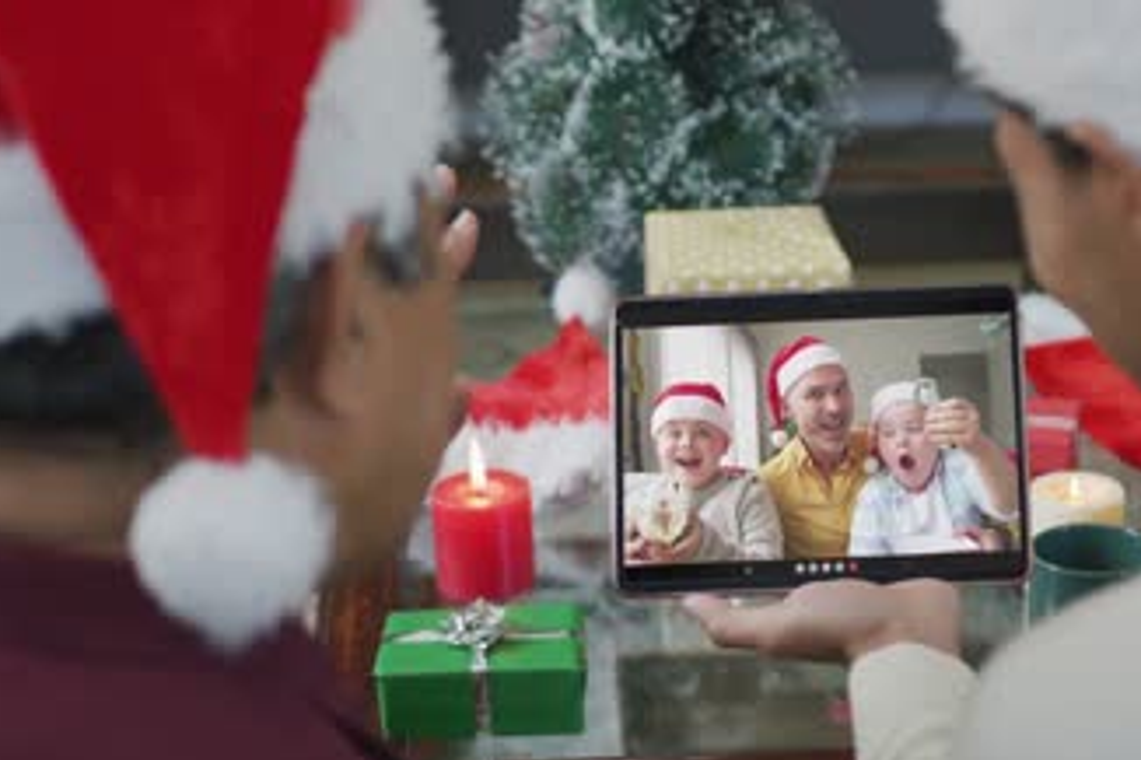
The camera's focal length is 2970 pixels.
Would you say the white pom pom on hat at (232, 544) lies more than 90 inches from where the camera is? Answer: Nope.
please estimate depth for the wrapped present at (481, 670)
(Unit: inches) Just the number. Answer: 69.4
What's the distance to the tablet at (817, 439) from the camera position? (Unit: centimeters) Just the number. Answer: 182.8
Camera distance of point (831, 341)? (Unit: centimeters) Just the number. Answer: 184.0
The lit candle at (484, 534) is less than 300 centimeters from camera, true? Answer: Yep.
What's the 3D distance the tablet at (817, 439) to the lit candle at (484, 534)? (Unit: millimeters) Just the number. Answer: 216
